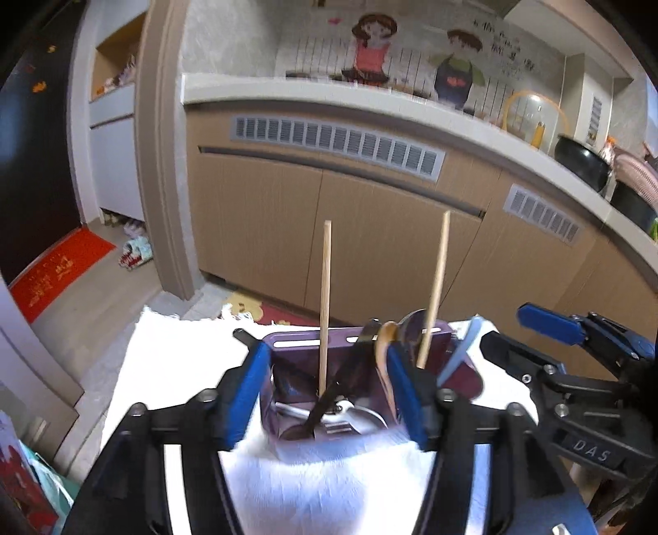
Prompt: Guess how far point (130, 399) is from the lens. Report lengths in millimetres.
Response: It's roughly 204 mm from the lens.

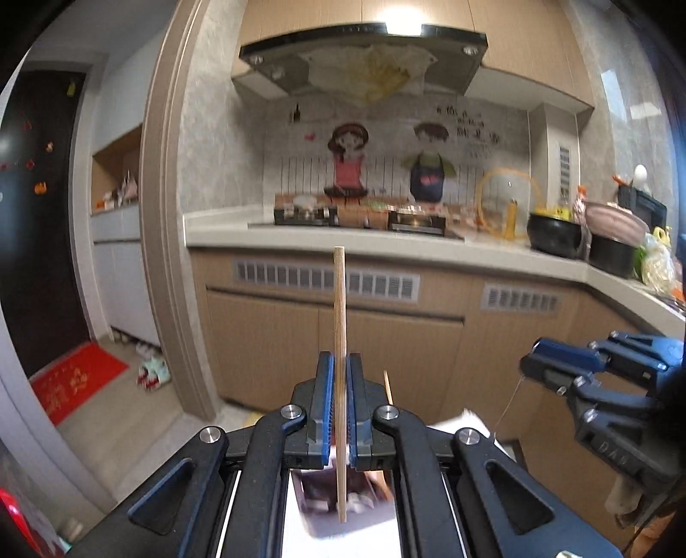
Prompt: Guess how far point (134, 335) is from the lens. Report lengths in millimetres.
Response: It's roughly 1391 mm from the lens.

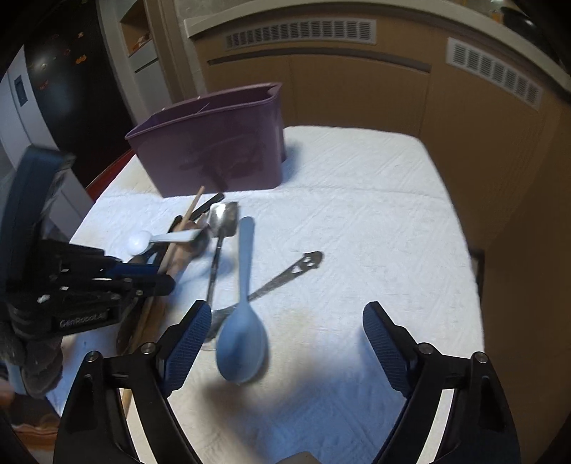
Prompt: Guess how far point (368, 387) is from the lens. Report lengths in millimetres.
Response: It's roughly 123 mm from the lens.

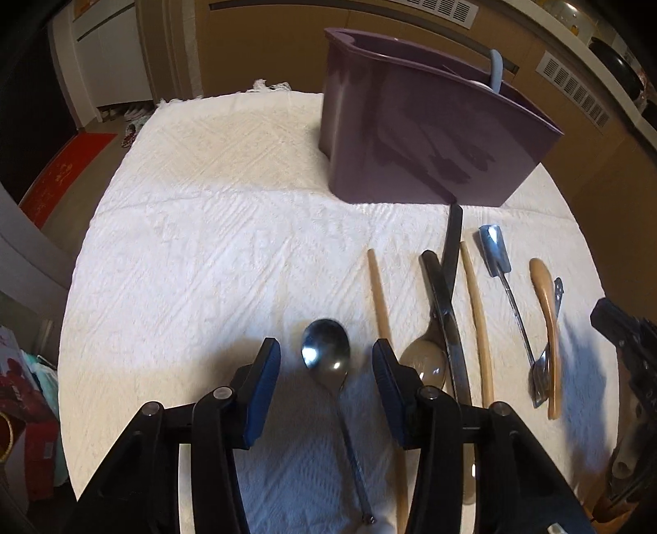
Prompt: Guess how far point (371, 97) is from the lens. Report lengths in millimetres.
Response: It's roughly 98 mm from the lens.

